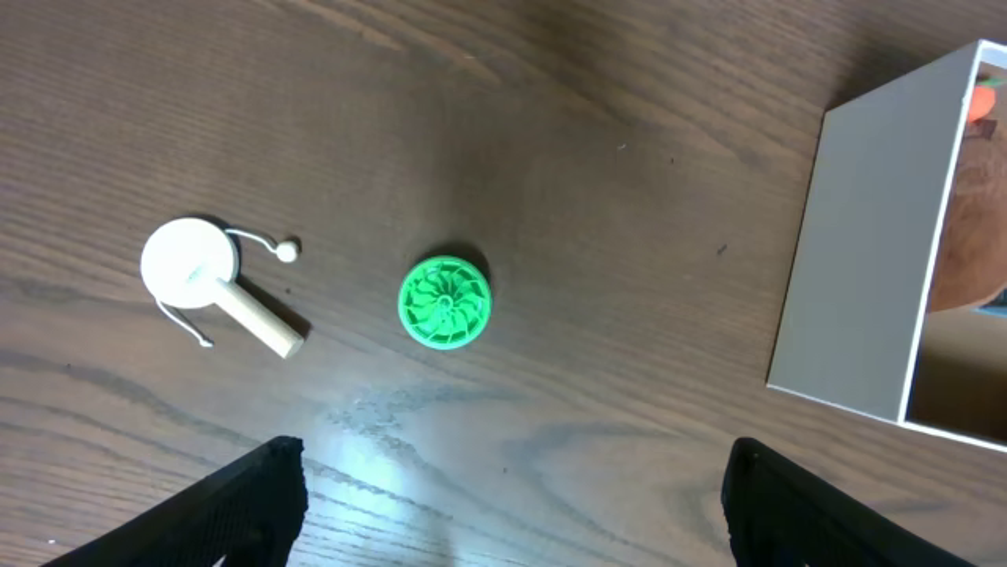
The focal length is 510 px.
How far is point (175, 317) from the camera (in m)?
0.292
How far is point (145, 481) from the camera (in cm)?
29.0
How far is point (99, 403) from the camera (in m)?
0.288
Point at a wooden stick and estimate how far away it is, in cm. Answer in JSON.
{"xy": [199, 270], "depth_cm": 28.6}
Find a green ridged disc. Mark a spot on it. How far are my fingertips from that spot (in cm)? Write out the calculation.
Where the fingertips would meet: at (501, 465), depth ≈ 9.5 cm
Green ridged disc: at (444, 303), depth ≈ 28.5 cm
Forward = object depth - fingertip depth = 28.5 - 9.5 = 19.0 cm
Right of the fingertips ≈ -3.4 cm
Down from the fingertips ≈ -2.3 cm
Distance = √(forward² + right² + down²) = √(19.0² + (-3.4)² + (-2.3)²) = 19.4 cm
